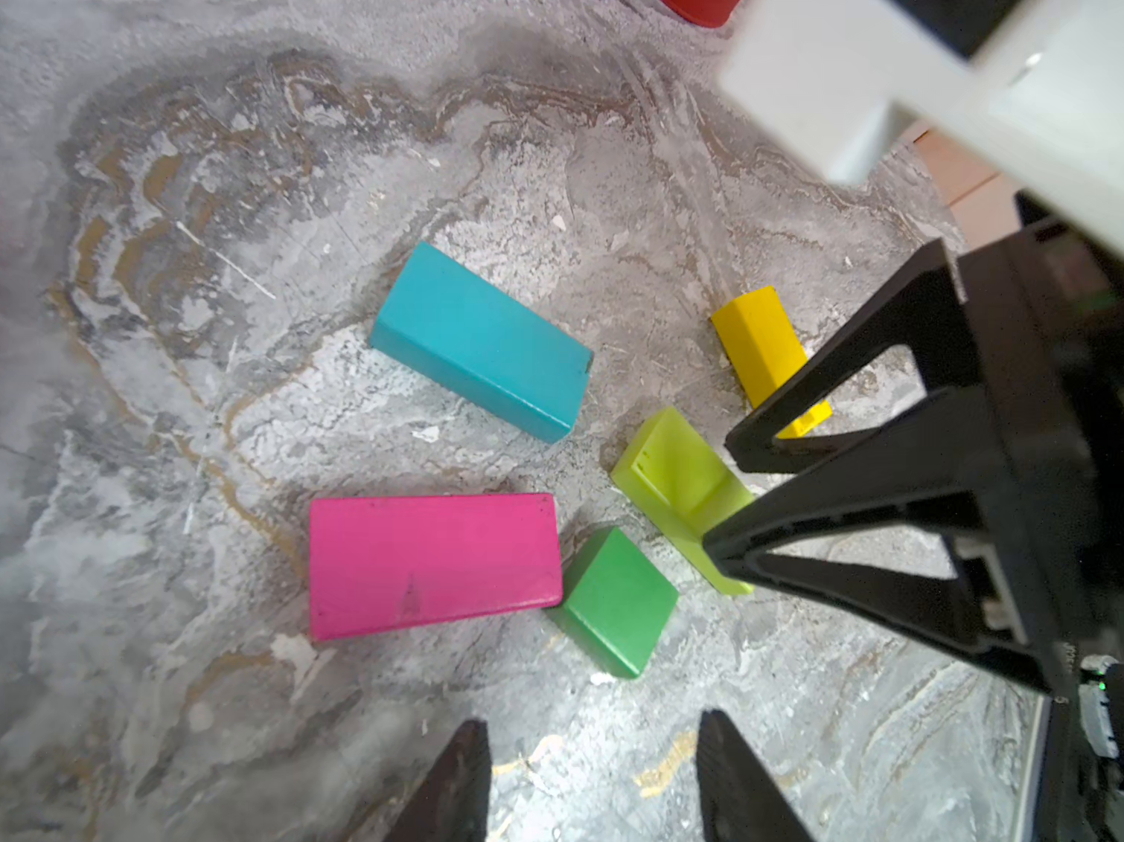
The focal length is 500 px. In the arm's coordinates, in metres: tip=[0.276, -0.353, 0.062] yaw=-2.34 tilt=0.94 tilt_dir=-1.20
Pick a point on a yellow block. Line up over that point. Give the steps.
Yellow block: pixel (753, 330)
Where the gripper would land: (508, 711)
Error right in the picture ≈ 0.090 m
Error up in the picture ≈ 0.127 m
Picture right, in the arm's axes = (cos(yaw), sin(yaw)) = (cos(-2.34), sin(-2.34)) = (-0.696, -0.718)
Picture up, in the arm's axes = (-sin(yaw), cos(yaw)) = (0.718, -0.696)
Move = error right × picture right + error up × picture up = 0.090 × (-0.696, -0.718) + 0.127 × (0.718, -0.696) = (0.029, -0.153) m
Target = tip + move = (0.276, -0.353) + (0.029, -0.153) = (0.305, -0.506) m
Distance to move = √(0.029² + (-0.153)²) = 0.156 m
Lined up to begin with (within 0.02 m)? 0.156 ≥ 0.02, so no
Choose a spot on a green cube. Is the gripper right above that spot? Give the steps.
Green cube: pixel (619, 596)
Where the gripper would land: (508, 711)
Error right in the picture ≈ 0.026 m
Error up in the picture ≈ 0.028 m
Picture right, in the arm's axes = (cos(yaw), sin(yaw)) = (cos(-2.34), sin(-2.34)) = (-0.696, -0.718)
Picture up, in the arm's axes = (-sin(yaw), cos(yaw)) = (0.718, -0.696)
Move = error right × picture right + error up × picture up = 0.026 × (-0.696, -0.718) + 0.028 × (0.718, -0.696) = (0.002, -0.038) m
Target = tip + move = (0.276, -0.353) + (0.002, -0.038) = (0.278, -0.391) m
Distance to move = √(0.002² + (-0.038)²) = 0.038 m
Lined up (within 0.02 m)? 0.038 ≥ 0.02, so no
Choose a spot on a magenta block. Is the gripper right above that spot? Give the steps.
Magenta block: pixel (411, 559)
Where the gripper would land: (508, 711)
Error right in the picture ≈ -0.032 m
Error up in the picture ≈ 0.033 m
Picture right, in the arm's axes = (cos(yaw), sin(yaw)) = (cos(-2.34), sin(-2.34)) = (-0.696, -0.718)
Picture up, in the arm's axes = (-sin(yaw), cos(yaw)) = (0.718, -0.696)
Move = error right × picture right + error up × picture up = -0.032 × (-0.696, -0.718) + 0.033 × (0.718, -0.696) = (0.046, 0.000) m
Target = tip + move = (0.276, -0.353) + (0.046, 0.000) = (0.322, -0.353) m
Distance to move = √(0.046² + 0.000²) = 0.046 m
Lined up (within 0.02 m)? 0.046 ≥ 0.02, so no
